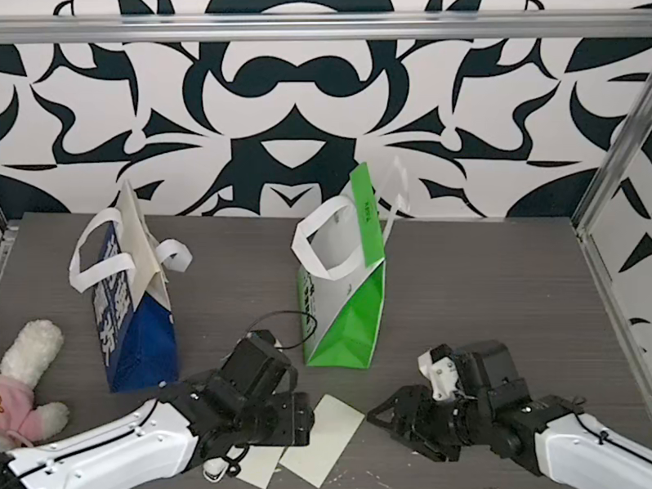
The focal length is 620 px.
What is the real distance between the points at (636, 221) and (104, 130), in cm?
96.5
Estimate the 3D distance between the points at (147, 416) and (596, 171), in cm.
102.3
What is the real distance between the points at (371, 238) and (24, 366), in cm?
55.4
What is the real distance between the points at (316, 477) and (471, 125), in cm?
67.2
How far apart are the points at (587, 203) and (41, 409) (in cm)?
107.4
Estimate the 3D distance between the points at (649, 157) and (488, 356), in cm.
64.1
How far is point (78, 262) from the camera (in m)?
0.925
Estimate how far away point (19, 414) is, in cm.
89.5
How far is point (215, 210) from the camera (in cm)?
125.3
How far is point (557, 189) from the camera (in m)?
1.216
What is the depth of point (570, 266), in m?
1.175
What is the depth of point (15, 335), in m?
0.972
